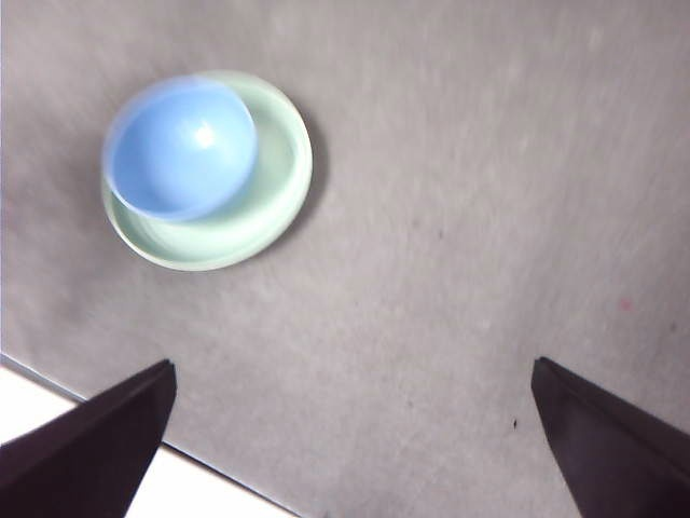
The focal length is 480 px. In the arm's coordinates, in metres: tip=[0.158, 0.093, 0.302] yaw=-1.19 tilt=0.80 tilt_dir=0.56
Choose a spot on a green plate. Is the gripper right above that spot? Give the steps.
Green plate: at (221, 240)
Spot straight below the gripper: (415, 439)
Error right in the image ≈ -0.169 m
Error up in the image ≈ 0.171 m
Image right, in the arm's axes = (cos(yaw), sin(yaw)) = (cos(-1.19), sin(-1.19)) = (0.372, -0.928)
Image up, in the arm's axes = (-sin(yaw), cos(yaw)) = (0.928, 0.372)
Move = error right × image right + error up × image up = -0.169 × (0.372, -0.928) + 0.171 × (0.928, 0.372) = (0.096, 0.220) m
New position = tip + move = (0.158, 0.093) + (0.096, 0.220) = (0.254, 0.313) m
Length of the move = √(0.096² + 0.220²) = 0.240 m
Lined up (within 0.02 m)? 0.240 ≥ 0.02, so no
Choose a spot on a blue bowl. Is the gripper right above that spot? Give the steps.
Blue bowl: at (180, 145)
Spot straight below the gripper: (415, 439)
Error right in the image ≈ -0.213 m
Error up in the image ≈ 0.266 m
Image right, in the arm's axes = (cos(yaw), sin(yaw)) = (cos(-1.19), sin(-1.19)) = (0.372, -0.928)
Image up, in the arm's axes = (-sin(yaw), cos(yaw)) = (0.928, 0.372)
Move = error right × image right + error up × image up = -0.213 × (0.372, -0.928) + 0.266 × (0.928, 0.372) = (0.168, 0.297) m
New position = tip + move = (0.158, 0.093) + (0.168, 0.297) = (0.326, 0.390) m
Length of the move = √(0.168² + 0.297²) = 0.341 m
Lined up (within 0.02 m)? 0.341 ≥ 0.02, so no
